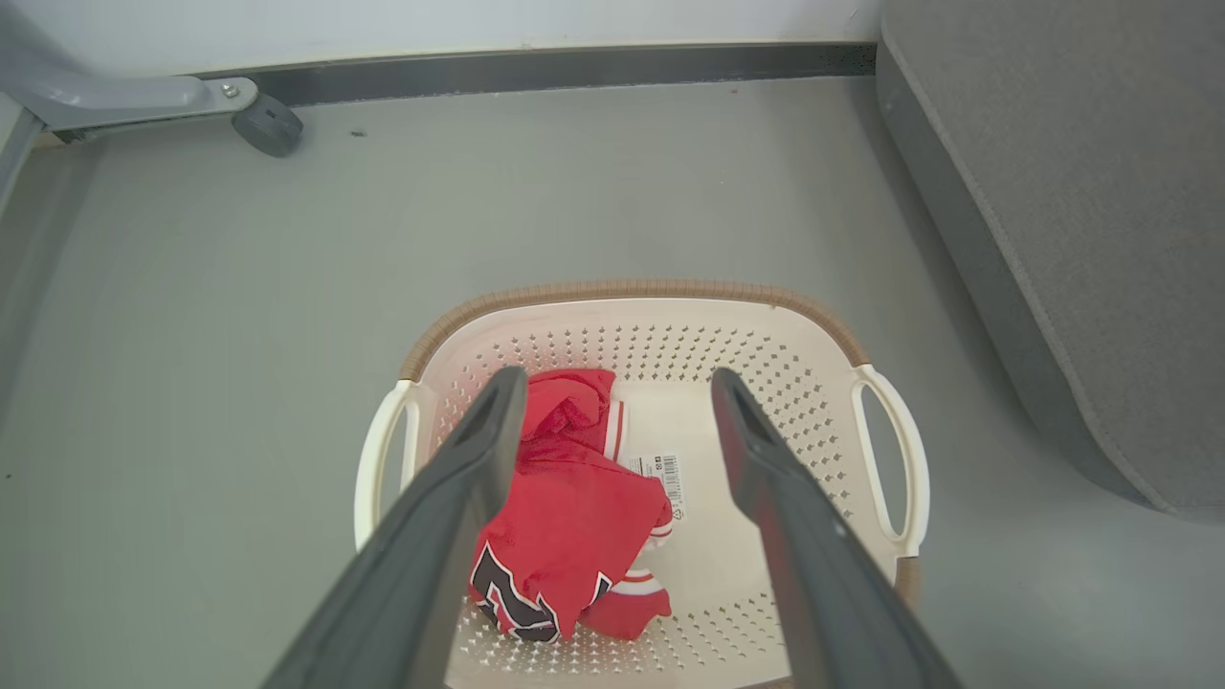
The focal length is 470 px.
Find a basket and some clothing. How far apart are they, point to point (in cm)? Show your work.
Basket: pixel (657, 331), depth ≈ 35.7 cm
Clothing: pixel (585, 513), depth ≈ 32.0 cm
Difference across the image ≈ 13.8 cm
Depth difference = 35.7 - 32.0 = 3.7 cm
Total distance = √(difference across the image² + depth difference²) = √(13.8² + 3.7²) = 14.3 cm
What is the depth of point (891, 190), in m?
0.557
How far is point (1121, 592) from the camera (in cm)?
41.8
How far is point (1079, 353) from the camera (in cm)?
34.7
